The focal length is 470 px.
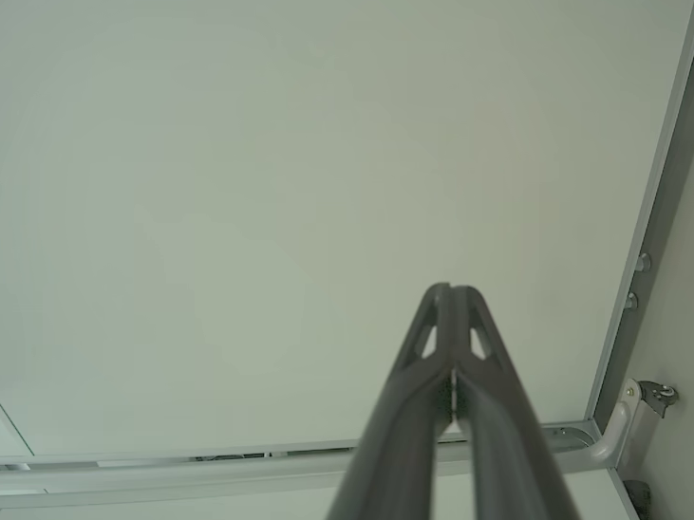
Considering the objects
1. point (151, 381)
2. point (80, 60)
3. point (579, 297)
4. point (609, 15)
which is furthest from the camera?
point (151, 381)

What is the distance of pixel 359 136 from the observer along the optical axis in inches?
26.48

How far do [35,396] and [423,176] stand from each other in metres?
0.834

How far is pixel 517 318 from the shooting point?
2.672 feet

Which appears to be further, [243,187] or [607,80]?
[243,187]

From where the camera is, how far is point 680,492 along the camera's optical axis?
707mm

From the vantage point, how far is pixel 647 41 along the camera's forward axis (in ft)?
1.854

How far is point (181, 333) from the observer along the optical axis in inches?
34.28

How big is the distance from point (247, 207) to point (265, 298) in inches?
6.56

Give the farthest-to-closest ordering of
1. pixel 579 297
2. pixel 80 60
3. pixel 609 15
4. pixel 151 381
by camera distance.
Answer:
pixel 151 381
pixel 579 297
pixel 80 60
pixel 609 15

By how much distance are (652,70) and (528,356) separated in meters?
0.539

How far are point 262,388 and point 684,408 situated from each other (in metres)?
0.759

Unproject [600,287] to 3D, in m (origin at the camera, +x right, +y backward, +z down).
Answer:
(0.451, -0.769, 0.049)

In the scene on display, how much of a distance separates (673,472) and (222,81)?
37.79 inches

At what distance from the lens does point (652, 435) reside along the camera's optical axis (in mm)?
793

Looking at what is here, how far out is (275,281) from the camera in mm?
807

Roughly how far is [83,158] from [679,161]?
918 millimetres

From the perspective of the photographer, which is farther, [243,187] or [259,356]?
[259,356]

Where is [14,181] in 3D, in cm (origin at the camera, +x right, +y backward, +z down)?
(-46.6, -74.5, -11.1)

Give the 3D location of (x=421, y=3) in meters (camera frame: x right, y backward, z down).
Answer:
(0.093, -0.580, -0.326)

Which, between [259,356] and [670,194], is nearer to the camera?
[670,194]

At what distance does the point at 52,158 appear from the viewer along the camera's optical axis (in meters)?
0.722

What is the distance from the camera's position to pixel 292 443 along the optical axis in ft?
3.314
